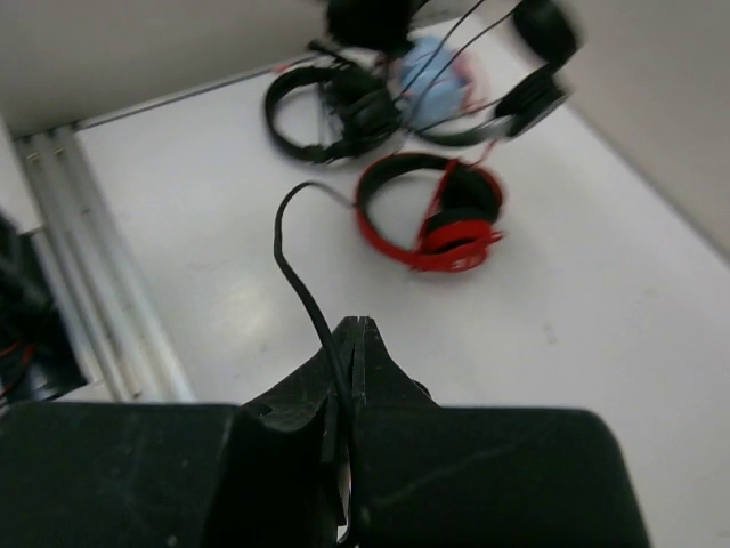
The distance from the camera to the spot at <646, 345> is fifty-five centimetres.
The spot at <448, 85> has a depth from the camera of sixty-three centimetres.
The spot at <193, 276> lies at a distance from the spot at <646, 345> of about fifty-six centimetres.
